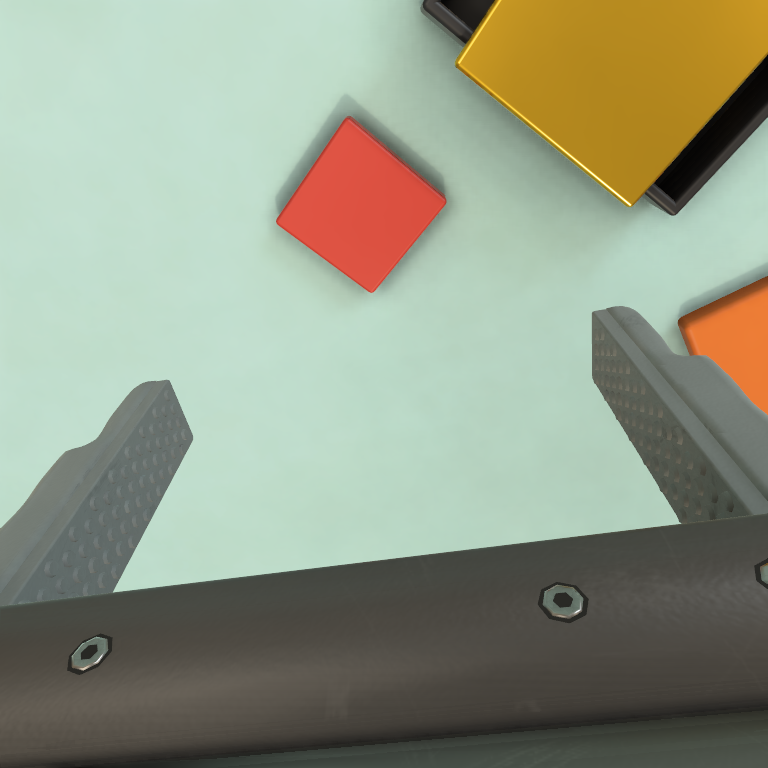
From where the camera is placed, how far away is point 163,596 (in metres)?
0.067

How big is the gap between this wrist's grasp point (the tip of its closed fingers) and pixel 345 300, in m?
0.136

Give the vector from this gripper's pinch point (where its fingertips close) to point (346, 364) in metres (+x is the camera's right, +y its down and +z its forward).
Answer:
(-0.018, -0.009, 0.147)

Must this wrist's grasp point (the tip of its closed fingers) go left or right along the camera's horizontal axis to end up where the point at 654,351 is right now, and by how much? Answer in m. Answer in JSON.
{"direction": "right", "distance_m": 0.057}

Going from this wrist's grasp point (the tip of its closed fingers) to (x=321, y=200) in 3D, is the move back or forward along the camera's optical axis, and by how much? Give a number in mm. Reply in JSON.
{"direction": "forward", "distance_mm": 96}

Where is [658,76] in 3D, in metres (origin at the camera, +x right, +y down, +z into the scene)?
(0.098, -0.110, 0.205)

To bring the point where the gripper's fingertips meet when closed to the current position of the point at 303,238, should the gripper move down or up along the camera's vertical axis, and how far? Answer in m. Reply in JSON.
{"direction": "up", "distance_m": 0.064}

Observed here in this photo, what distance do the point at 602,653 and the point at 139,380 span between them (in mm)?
298

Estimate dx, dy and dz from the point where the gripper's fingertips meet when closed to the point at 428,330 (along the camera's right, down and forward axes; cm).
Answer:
(2.4, -2.6, 13.7)

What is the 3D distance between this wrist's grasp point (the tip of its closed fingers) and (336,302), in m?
0.137

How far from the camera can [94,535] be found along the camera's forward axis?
4.44 inches

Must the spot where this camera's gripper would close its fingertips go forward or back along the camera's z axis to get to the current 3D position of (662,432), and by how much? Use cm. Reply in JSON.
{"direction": "back", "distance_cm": 4.8}

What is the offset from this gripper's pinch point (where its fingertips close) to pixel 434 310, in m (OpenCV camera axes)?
(0.026, -0.035, 0.131)

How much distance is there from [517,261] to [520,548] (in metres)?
0.226

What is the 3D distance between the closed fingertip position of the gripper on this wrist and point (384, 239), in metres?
0.121

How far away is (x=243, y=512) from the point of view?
1.158 ft

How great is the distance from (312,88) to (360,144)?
0.098 feet

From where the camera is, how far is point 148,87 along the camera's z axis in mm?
236

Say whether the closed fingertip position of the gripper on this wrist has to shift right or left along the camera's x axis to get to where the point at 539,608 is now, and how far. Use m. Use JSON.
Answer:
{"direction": "right", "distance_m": 0.017}

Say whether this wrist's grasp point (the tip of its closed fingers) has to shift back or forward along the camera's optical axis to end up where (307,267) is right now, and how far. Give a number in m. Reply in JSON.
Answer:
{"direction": "forward", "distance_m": 0.121}
